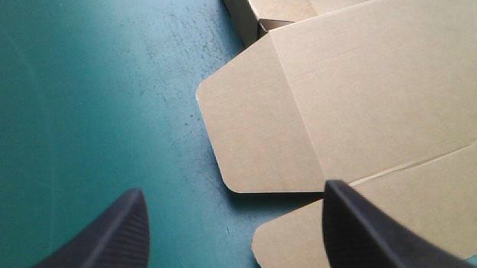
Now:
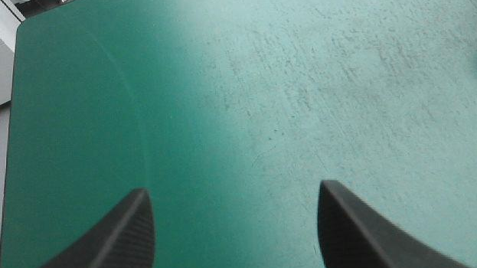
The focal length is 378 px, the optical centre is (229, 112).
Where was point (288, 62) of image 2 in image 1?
[205, 47]
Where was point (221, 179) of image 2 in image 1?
[135, 167]
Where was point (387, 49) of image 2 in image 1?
hidden
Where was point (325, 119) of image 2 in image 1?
hidden
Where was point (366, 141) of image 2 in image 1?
hidden
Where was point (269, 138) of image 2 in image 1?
[185, 124]
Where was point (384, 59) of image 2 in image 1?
hidden
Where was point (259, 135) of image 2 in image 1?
[175, 121]
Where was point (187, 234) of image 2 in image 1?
hidden
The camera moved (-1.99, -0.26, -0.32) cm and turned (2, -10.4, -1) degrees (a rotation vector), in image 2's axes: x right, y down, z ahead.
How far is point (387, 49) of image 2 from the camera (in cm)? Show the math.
In image 1: hidden, so can't triangulate
Depth by eye ≈ 51.3 cm
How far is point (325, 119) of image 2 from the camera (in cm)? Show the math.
In image 1: hidden, so can't triangulate
Depth by eye ≈ 47.4 cm
